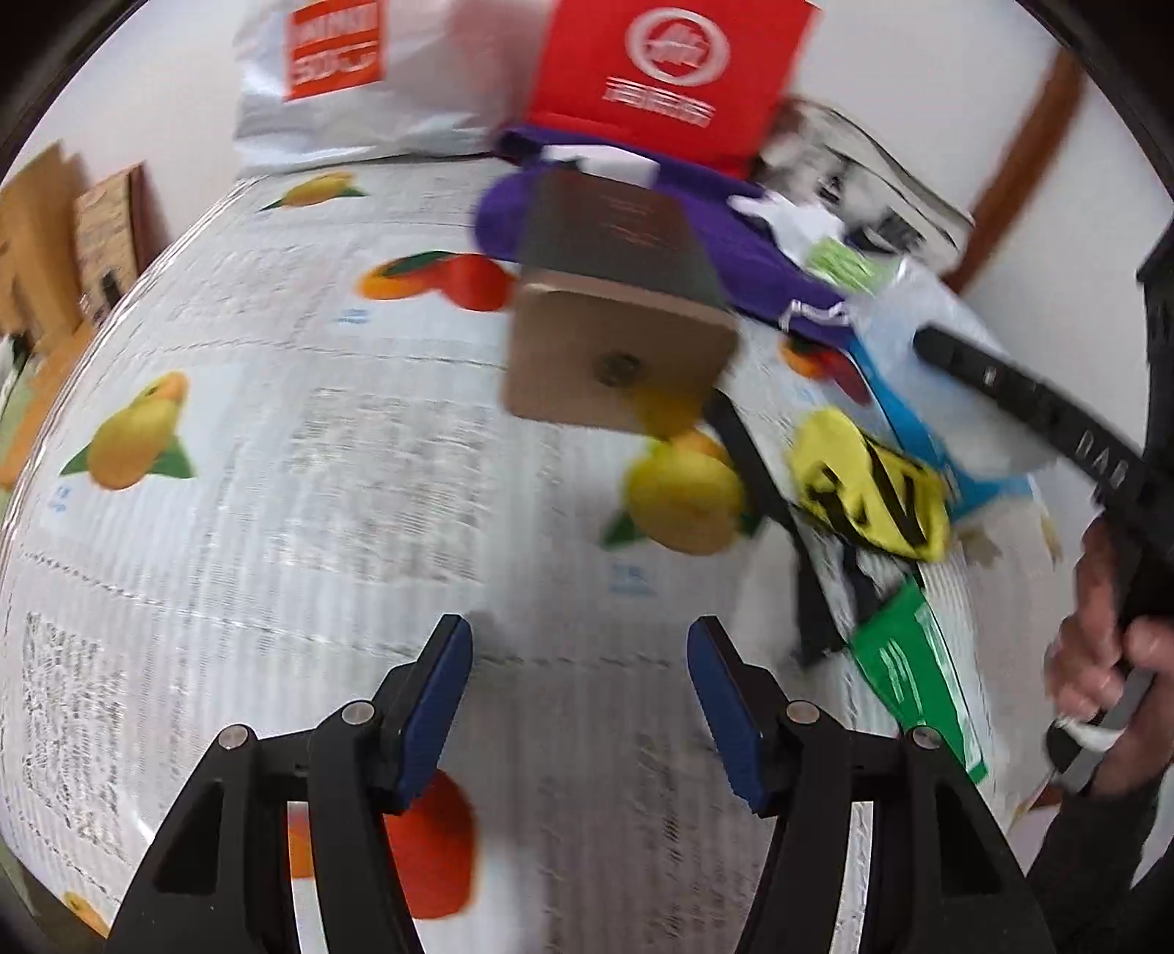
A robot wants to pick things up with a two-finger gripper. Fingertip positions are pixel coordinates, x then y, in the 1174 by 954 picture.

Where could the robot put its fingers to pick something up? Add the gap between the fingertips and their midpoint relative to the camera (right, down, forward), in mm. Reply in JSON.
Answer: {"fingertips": [[797, 413], [874, 571]], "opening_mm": 88, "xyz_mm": [123, -11, 192]}

